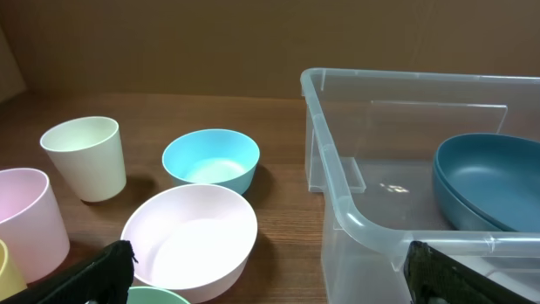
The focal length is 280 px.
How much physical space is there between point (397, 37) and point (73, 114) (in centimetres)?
63.1

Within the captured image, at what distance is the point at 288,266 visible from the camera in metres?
0.277

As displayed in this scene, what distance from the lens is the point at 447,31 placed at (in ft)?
1.751

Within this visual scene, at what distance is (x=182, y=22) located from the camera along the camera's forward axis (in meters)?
0.544

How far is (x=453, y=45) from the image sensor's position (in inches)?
21.58

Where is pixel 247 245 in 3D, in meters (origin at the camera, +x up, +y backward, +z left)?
(-0.086, -0.260, 0.021)

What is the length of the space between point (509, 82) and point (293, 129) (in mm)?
309

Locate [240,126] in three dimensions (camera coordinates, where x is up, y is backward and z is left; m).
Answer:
(0.046, -0.508, 0.053)

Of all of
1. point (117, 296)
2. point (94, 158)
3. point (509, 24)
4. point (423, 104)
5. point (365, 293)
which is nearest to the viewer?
point (117, 296)

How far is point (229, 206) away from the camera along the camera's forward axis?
306 mm

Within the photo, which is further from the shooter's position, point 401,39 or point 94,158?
point 401,39

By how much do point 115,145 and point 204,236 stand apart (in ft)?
0.484

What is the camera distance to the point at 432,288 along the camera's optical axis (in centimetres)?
8.0

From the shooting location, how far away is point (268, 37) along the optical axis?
553mm

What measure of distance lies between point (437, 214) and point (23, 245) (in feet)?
1.376

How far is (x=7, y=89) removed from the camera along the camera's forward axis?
57.9 cm

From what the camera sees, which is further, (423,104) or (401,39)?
(401,39)

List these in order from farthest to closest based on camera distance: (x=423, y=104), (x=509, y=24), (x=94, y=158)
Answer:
(x=509, y=24), (x=423, y=104), (x=94, y=158)

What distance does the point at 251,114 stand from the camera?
550mm

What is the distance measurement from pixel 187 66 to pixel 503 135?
0.552 meters

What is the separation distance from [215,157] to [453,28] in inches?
19.82

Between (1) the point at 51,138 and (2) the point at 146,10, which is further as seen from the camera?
(2) the point at 146,10

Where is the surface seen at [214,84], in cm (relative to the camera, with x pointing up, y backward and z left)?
(14.5, -61.1, 12.0)
